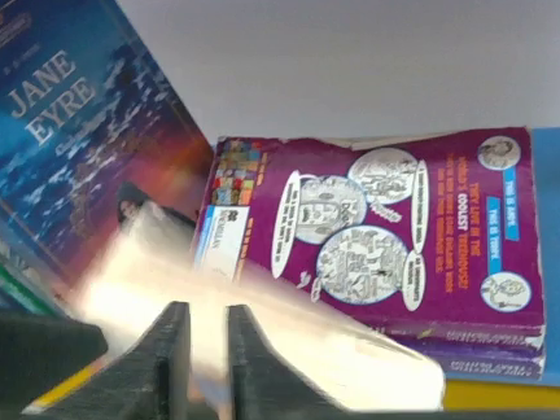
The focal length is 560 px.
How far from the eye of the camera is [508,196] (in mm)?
326

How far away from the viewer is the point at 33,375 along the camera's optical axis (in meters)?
0.175

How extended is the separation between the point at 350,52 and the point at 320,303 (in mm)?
282

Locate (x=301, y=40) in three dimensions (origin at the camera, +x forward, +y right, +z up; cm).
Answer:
(51.6, 1.7, 15.1)

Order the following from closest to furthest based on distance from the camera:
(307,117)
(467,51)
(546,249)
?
(546,249) → (467,51) → (307,117)

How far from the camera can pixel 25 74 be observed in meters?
0.307

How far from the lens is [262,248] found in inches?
13.39

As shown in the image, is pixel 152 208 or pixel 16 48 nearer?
pixel 16 48

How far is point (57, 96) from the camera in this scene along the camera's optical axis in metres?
0.322

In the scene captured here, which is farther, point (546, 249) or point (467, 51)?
point (467, 51)

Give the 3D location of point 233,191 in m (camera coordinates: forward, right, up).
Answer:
(0.371, -0.031, 0.012)

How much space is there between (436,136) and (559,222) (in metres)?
0.097

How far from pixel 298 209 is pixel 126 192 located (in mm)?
111

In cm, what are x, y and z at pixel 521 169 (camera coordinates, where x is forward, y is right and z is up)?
(33.5, 13.7, 2.3)

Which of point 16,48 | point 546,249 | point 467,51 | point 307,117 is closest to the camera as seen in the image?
point 16,48

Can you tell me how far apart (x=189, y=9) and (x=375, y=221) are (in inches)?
11.56

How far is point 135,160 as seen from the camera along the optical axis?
1.187ft

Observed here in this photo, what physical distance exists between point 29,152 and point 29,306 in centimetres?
11.8

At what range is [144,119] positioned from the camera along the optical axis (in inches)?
14.53

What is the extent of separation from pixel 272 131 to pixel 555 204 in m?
0.295

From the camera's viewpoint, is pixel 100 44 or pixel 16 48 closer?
pixel 16 48

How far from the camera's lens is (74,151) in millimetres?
330

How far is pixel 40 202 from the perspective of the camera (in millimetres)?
313
